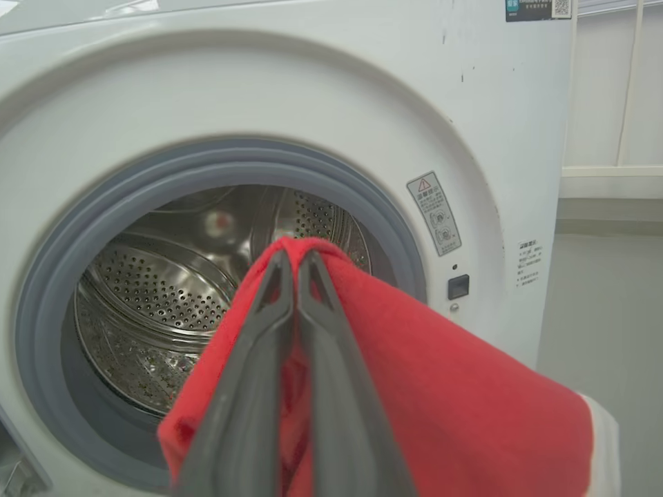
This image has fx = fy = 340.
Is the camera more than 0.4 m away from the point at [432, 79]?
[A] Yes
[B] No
B
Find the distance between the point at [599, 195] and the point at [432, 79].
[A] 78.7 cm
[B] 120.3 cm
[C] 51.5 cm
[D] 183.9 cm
D
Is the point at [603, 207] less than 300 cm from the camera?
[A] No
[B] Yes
B
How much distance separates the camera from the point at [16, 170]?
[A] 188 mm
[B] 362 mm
A
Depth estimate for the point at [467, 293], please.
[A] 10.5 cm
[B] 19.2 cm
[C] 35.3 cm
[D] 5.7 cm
C
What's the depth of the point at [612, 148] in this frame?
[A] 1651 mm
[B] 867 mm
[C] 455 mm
A
